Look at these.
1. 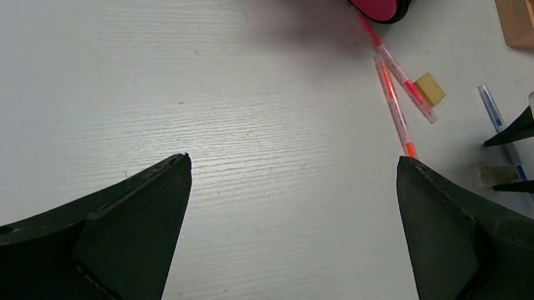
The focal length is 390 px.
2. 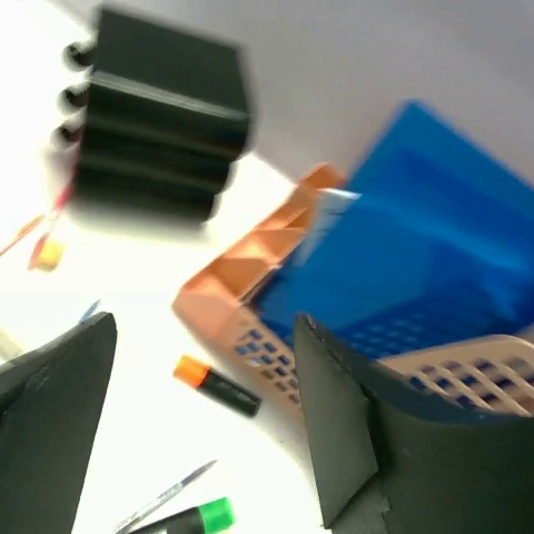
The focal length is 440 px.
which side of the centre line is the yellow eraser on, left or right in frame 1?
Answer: right
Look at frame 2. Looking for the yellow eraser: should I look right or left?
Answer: left
